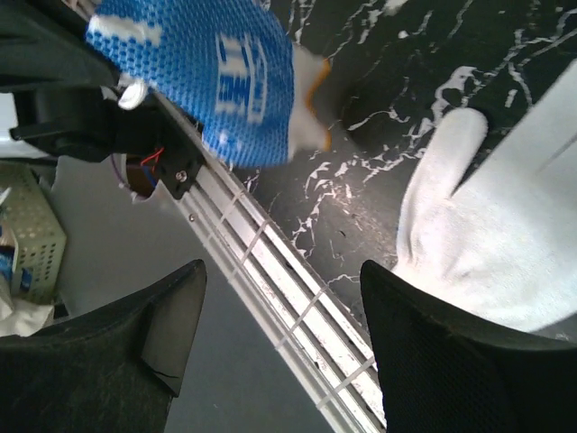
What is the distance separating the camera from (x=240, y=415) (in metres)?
0.405

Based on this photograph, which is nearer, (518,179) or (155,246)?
(518,179)

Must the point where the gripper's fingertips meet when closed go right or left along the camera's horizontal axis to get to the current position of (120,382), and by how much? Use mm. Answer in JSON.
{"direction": "left", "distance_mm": 33}

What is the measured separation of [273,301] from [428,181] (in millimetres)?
195

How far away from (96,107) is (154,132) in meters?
0.079

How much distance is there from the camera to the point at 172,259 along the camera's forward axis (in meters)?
0.463

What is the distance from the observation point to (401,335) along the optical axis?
0.322 feet

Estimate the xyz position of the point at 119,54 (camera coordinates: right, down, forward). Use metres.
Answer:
(-0.081, -0.080, 0.168)

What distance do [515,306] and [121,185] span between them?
50.7 cm

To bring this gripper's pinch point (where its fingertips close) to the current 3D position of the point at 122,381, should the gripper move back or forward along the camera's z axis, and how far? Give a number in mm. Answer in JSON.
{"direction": "back", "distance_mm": 74}

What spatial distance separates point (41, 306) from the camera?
65.3cm

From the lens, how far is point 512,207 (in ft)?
0.736

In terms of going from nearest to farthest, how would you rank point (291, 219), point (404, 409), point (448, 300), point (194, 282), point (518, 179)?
point (404, 409) → point (194, 282) → point (518, 179) → point (448, 300) → point (291, 219)

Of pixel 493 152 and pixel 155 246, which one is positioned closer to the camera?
pixel 493 152

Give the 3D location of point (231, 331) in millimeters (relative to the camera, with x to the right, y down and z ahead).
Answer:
(-66, 127, 404)

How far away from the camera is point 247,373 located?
1.287ft

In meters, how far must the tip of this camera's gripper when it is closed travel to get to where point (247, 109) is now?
0.107

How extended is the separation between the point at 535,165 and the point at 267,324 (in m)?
0.272

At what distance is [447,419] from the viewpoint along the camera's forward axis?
2.84 inches

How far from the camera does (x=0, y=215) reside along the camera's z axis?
62.8 cm

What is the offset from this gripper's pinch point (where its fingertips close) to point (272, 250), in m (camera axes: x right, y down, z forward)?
(-0.014, 0.011, 0.210)

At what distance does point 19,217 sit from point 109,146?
40.1 cm

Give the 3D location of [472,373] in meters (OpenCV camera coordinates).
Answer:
(0.032, 0.027, 0.062)

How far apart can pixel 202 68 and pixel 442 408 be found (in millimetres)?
182

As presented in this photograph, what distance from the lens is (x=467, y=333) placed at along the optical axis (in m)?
0.073

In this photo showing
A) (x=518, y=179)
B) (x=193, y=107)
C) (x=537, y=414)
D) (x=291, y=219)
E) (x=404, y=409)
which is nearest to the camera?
(x=537, y=414)

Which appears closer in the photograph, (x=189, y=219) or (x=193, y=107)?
(x=193, y=107)
